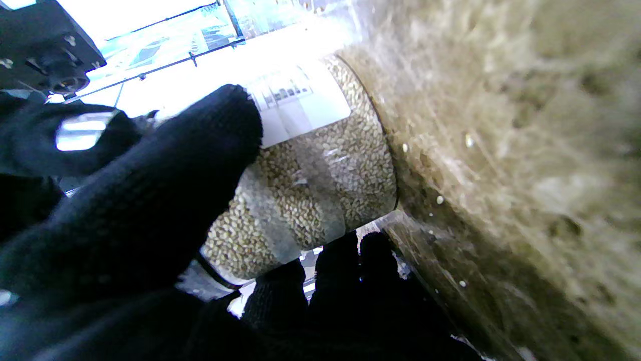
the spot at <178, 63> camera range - 1937 mm.
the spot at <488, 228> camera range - 67 mm.
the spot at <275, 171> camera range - 98 mm.
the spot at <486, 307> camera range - 82 mm.
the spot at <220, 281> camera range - 107 mm.
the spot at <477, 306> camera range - 87 mm.
